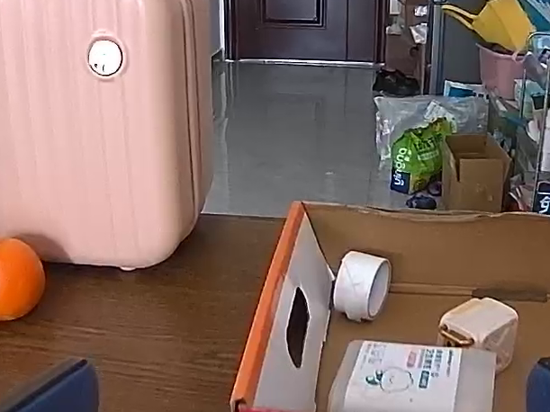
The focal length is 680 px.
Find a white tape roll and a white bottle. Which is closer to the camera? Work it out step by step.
White tape roll: pixel (361, 285), depth ≈ 44.9 cm
White bottle: pixel (413, 382), depth ≈ 33.8 cm
Depths: 33.8 < 44.9
Closer to the camera: white bottle
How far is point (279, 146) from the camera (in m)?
3.186
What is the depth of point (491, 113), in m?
2.625
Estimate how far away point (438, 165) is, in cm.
253.5
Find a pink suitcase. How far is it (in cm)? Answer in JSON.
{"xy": [31, 112], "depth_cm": 46.2}
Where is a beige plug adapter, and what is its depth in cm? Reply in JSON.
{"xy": [481, 330], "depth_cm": 38.7}
